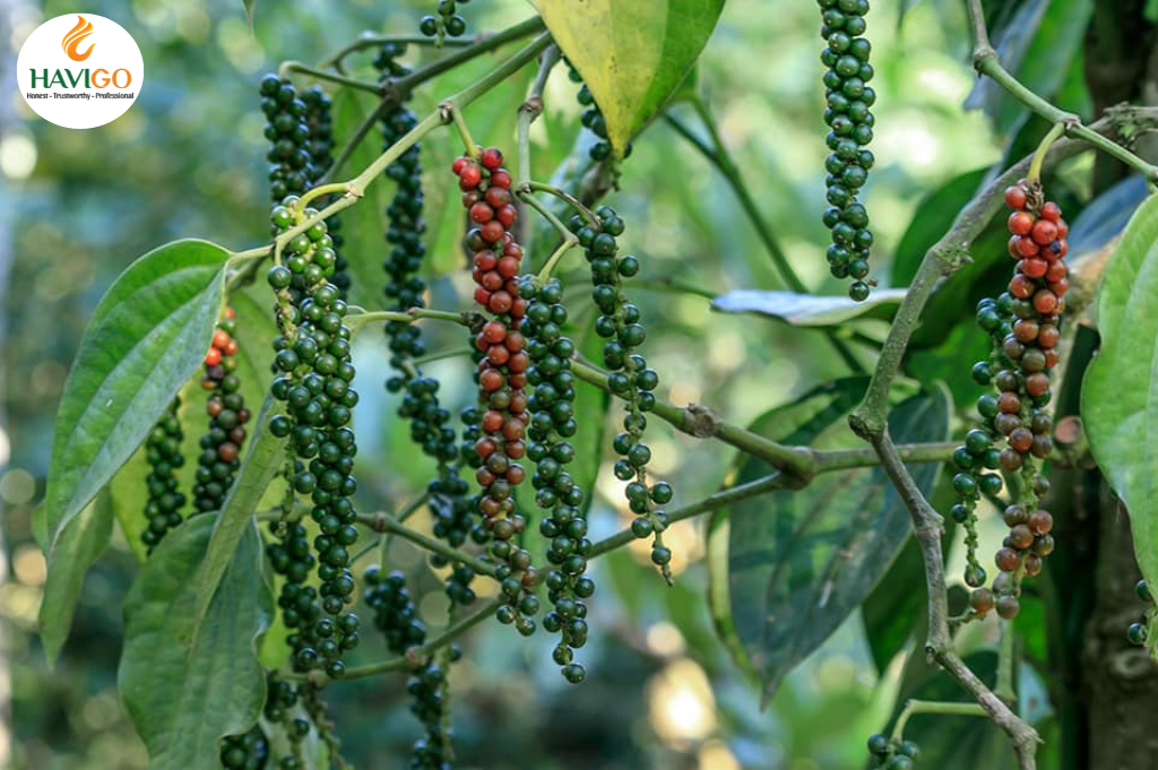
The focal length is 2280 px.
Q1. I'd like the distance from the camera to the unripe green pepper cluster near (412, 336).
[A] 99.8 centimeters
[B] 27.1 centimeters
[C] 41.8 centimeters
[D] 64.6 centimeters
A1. D

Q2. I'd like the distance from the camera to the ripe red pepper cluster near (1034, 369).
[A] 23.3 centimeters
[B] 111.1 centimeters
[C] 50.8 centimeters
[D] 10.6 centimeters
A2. C

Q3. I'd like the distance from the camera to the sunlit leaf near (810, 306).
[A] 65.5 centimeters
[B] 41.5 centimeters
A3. A

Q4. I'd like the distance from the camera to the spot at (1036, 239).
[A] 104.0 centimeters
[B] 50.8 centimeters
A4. B

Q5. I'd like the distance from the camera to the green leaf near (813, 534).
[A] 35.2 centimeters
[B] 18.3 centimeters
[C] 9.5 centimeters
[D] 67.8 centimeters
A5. D

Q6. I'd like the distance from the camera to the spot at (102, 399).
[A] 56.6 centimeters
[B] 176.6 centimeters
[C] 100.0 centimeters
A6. A

